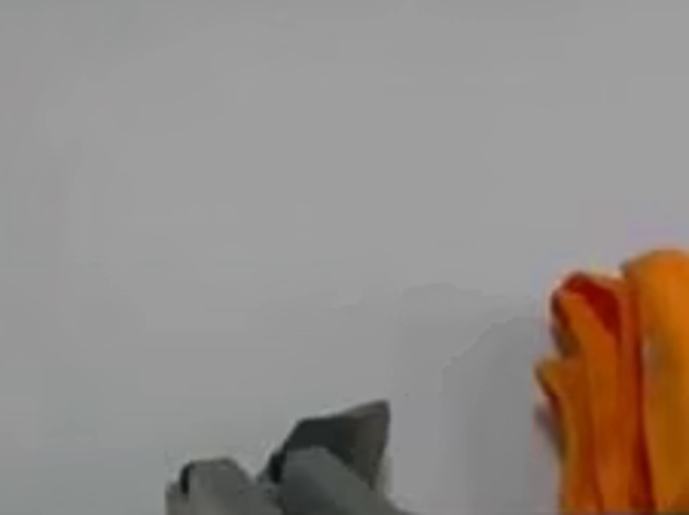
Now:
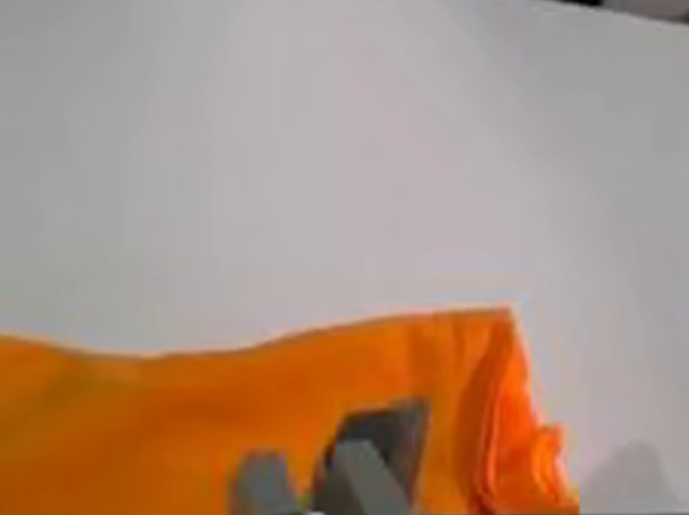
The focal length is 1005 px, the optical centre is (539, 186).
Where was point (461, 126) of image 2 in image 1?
out of view
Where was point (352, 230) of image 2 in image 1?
out of view
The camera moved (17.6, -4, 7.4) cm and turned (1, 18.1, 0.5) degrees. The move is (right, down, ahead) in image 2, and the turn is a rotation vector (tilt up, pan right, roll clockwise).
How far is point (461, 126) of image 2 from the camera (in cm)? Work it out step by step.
Match in image 1: out of view, so can't triangulate
Depth by eye ~ 52.3 cm
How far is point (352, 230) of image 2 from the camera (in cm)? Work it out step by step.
Match in image 1: out of view, so can't triangulate
Depth by eye ~ 41.9 cm
